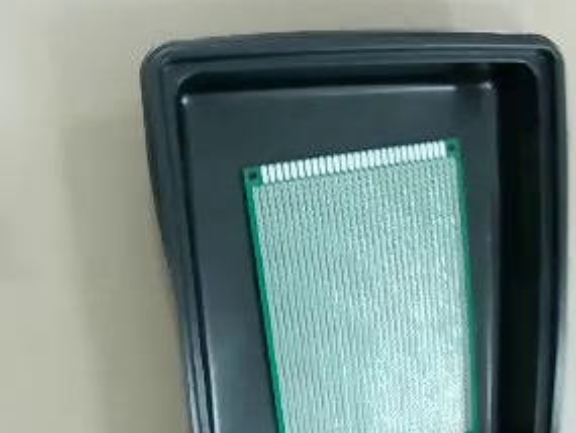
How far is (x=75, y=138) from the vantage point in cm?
22.5

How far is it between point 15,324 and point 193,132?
0.283 ft

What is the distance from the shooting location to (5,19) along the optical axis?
215mm

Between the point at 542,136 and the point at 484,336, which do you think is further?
the point at 484,336

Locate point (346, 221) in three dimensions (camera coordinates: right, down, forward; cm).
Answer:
(2.0, 0.2, 25.2)

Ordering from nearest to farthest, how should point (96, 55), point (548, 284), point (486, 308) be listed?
point (96, 55) → point (548, 284) → point (486, 308)

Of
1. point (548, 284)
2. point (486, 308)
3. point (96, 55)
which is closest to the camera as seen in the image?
point (96, 55)

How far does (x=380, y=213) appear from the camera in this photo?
255mm

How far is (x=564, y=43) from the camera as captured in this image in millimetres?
273

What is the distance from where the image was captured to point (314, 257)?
25.0cm

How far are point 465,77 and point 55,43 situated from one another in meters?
0.140

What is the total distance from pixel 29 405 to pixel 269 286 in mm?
92

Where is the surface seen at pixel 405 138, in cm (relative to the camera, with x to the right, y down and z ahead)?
(4.1, -2.8, 25.4)

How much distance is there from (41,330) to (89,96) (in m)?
0.079

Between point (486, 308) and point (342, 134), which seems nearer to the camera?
point (342, 134)

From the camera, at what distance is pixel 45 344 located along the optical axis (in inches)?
9.03

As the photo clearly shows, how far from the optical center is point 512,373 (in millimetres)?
263

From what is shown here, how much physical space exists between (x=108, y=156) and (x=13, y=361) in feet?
0.247

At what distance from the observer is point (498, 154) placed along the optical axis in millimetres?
260

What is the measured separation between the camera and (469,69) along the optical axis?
24.0 cm

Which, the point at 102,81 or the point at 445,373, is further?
the point at 445,373

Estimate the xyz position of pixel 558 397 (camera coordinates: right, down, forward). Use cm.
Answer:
(10.0, 6.3, 24.9)
